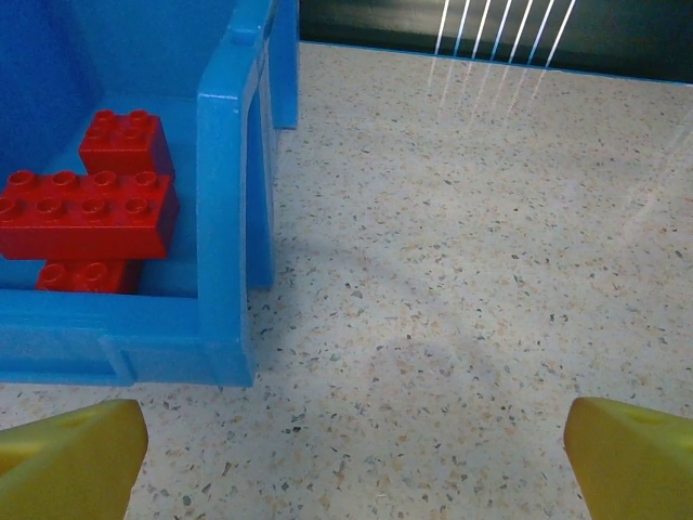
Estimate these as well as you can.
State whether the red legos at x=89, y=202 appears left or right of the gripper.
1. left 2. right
1. left
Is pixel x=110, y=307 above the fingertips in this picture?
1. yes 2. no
1. yes
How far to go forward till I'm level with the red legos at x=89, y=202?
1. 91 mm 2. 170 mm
1. 91 mm
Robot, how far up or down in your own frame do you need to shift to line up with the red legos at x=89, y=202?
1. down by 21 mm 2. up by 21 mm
2. up by 21 mm
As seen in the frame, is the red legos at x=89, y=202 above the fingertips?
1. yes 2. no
1. yes
